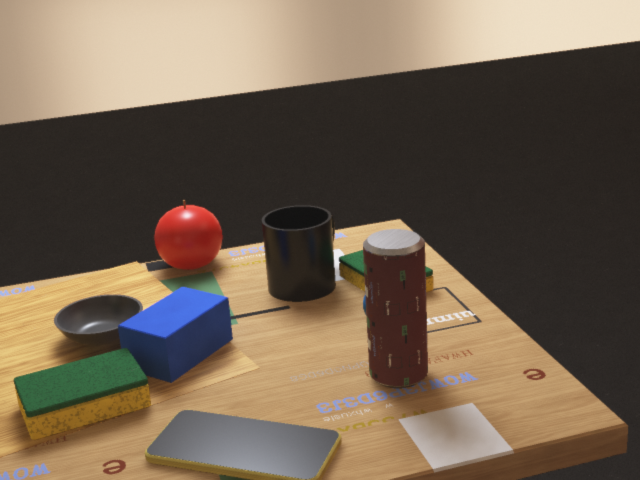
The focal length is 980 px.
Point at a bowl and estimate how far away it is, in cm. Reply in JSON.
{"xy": [96, 318], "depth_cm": 101.6}
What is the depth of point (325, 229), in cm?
102.6
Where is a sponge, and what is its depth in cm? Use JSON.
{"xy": [81, 393], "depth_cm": 83.3}
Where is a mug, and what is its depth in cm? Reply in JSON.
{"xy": [299, 253], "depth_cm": 101.9}
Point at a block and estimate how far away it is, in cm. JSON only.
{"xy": [177, 332], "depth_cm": 89.2}
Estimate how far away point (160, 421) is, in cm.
83.9
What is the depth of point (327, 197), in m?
3.827
